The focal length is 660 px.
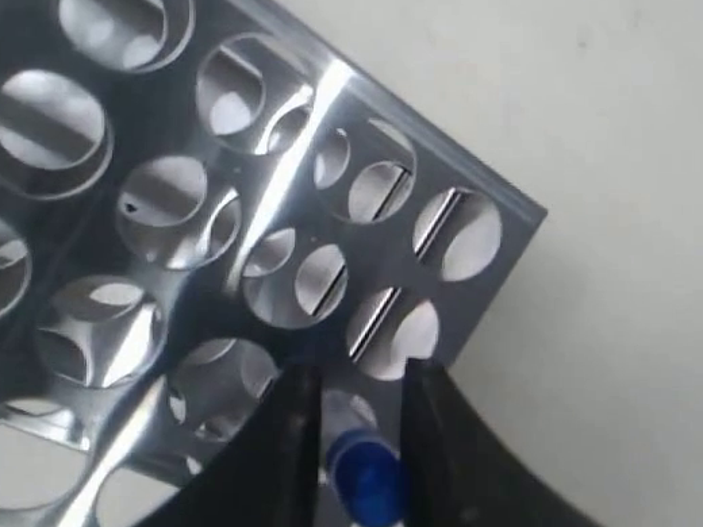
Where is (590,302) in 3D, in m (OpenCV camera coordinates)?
(0.099, 0.016, 0.276)

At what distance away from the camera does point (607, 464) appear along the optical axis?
30.3cm

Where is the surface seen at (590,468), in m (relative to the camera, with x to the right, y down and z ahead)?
(0.106, 0.091, 0.300)

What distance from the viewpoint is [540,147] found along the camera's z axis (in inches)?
9.76

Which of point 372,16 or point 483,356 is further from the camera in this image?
point 483,356

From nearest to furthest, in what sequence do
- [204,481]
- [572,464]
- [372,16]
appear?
1. [204,481]
2. [372,16]
3. [572,464]

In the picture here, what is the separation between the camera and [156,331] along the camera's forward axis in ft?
0.429

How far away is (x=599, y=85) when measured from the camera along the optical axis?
0.820ft

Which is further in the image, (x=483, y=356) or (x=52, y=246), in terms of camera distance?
(x=483, y=356)

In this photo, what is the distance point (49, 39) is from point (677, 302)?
273mm

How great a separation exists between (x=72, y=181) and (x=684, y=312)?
269 mm

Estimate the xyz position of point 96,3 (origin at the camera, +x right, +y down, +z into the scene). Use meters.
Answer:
(-0.070, -0.072, 0.184)

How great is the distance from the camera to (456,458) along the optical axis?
0.278ft

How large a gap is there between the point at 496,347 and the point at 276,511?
0.203 metres

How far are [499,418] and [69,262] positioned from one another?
201 mm

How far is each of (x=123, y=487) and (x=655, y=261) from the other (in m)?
0.223

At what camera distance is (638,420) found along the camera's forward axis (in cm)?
30.3

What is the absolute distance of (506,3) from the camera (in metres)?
0.227

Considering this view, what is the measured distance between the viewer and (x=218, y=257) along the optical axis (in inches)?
4.99

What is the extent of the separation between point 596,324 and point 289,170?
0.197m

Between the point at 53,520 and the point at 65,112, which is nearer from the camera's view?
the point at 53,520

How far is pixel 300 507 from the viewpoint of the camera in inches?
3.33

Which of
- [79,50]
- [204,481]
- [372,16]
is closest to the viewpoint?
[204,481]
